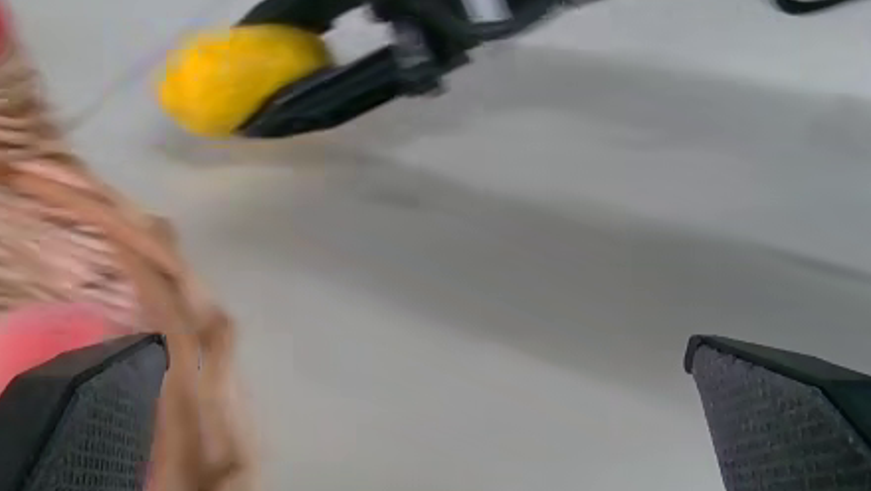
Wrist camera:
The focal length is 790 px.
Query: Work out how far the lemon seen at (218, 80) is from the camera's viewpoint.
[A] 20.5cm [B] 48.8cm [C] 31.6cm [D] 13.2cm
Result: C
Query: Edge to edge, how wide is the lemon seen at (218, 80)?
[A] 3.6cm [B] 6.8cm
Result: A
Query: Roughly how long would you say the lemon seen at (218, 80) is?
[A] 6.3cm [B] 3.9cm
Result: A
